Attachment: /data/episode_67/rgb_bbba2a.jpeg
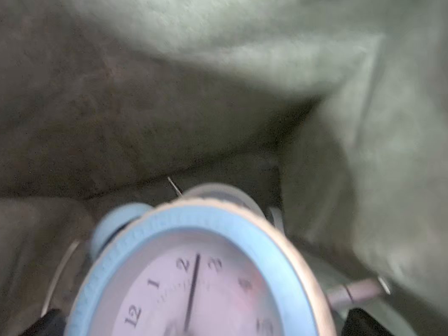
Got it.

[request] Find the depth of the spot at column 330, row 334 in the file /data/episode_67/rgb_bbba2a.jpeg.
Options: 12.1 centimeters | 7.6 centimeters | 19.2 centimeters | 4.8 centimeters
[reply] 7.6 centimeters
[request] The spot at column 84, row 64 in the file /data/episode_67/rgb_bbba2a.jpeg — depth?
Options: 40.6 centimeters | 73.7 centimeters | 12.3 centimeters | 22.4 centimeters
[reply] 12.3 centimeters
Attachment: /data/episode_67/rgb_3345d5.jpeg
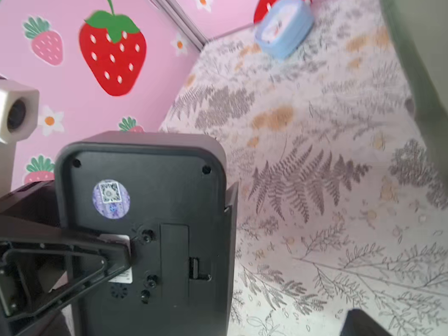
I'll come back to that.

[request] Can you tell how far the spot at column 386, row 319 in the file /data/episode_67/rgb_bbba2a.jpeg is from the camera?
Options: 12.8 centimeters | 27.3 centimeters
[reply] 12.8 centimeters
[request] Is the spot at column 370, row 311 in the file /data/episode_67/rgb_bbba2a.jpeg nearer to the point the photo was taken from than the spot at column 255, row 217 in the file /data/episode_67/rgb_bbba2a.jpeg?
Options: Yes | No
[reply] No
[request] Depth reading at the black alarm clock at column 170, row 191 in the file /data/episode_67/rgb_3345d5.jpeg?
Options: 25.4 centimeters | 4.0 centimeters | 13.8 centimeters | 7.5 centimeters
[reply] 13.8 centimeters
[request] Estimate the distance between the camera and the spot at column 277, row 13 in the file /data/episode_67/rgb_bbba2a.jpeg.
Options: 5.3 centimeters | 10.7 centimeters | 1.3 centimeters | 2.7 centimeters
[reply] 10.7 centimeters
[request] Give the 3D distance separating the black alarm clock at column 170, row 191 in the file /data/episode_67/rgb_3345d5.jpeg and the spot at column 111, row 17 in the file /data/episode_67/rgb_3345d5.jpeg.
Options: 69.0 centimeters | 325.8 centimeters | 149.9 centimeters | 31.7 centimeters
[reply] 69.0 centimeters
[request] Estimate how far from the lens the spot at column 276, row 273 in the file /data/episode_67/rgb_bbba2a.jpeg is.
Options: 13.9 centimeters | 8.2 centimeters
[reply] 8.2 centimeters
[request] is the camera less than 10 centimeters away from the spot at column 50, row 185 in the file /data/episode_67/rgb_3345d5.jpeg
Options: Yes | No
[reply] No
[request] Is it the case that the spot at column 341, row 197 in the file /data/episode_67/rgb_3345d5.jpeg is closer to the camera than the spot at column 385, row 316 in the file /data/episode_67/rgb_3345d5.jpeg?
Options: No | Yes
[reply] No
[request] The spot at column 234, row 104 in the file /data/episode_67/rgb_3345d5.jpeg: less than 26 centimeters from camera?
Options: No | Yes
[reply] No
